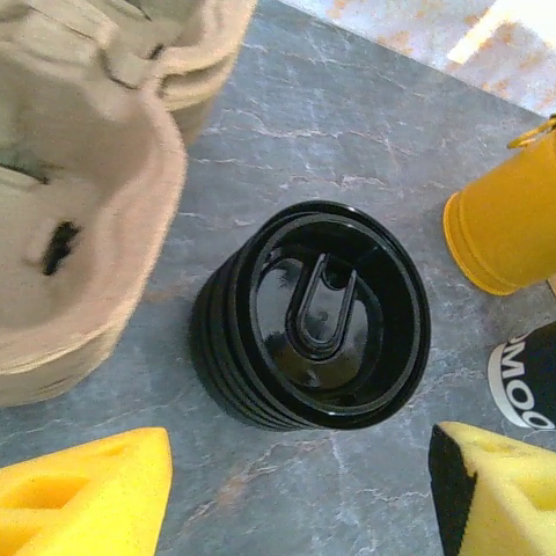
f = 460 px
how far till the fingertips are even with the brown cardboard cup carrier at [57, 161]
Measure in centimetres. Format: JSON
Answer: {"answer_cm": 9.3}
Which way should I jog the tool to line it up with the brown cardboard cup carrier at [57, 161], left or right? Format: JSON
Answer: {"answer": "left"}
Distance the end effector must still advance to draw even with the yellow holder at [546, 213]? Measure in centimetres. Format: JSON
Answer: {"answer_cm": 20.7}
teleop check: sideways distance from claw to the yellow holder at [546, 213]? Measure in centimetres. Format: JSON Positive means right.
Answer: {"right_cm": 15.5}
